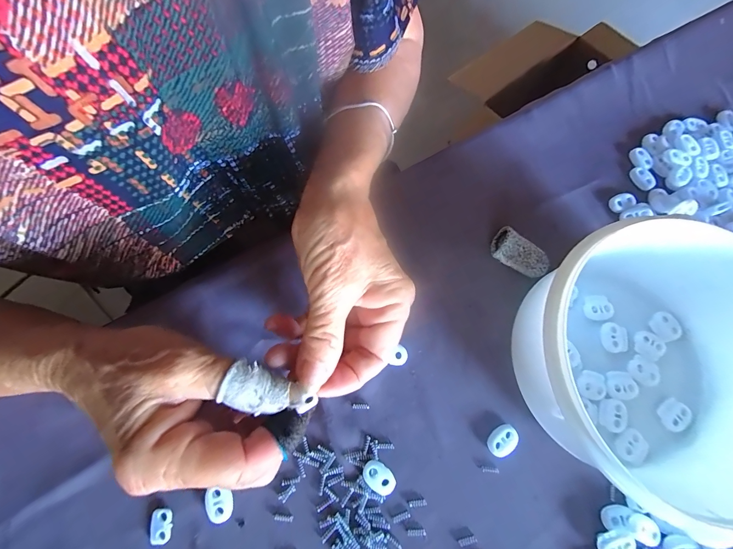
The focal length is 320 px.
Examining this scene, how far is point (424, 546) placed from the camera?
20.4cm

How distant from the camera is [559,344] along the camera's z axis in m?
0.170

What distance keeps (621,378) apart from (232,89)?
318 millimetres

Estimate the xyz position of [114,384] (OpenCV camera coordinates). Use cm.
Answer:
(-11.2, 4.9, 14.3)

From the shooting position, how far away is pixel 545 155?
290 mm

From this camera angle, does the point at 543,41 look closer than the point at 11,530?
No

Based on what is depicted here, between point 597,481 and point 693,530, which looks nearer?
point 693,530

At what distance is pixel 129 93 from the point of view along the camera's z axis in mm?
150

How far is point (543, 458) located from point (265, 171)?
0.914ft

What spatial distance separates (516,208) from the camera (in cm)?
27.5

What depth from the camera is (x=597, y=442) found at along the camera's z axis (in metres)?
0.158

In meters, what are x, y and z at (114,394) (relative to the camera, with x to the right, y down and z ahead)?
(-0.111, 0.053, 0.142)

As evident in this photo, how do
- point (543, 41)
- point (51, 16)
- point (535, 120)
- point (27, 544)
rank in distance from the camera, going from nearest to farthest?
point (51, 16), point (27, 544), point (535, 120), point (543, 41)

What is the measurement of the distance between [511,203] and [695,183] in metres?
0.157

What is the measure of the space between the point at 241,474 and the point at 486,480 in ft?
0.539

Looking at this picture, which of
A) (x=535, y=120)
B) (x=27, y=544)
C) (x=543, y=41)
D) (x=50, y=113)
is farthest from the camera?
(x=543, y=41)

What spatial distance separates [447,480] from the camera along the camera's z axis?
216mm

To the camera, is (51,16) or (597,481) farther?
(597,481)

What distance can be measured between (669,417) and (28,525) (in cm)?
42.5

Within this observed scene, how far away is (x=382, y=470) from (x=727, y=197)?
1.166 feet

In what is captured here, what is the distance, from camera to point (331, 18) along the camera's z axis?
0.200m

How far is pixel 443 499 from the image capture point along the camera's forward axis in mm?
213

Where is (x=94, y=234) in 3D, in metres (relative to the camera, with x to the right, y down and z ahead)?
(-0.173, -0.026, 0.205)
